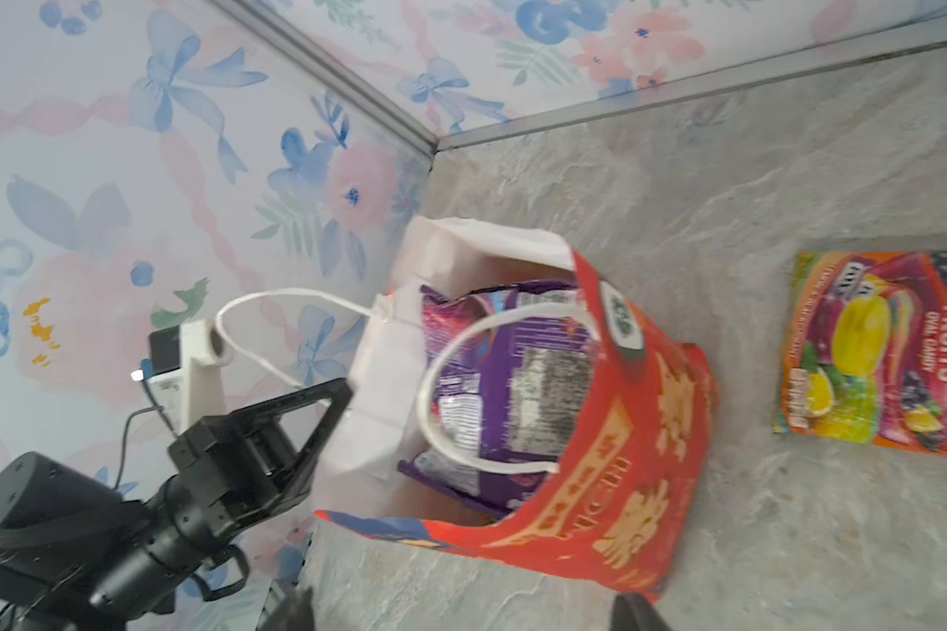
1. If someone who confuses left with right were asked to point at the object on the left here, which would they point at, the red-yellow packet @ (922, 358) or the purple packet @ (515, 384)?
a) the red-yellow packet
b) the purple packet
a
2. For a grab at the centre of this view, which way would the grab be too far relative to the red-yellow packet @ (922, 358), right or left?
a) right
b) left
b
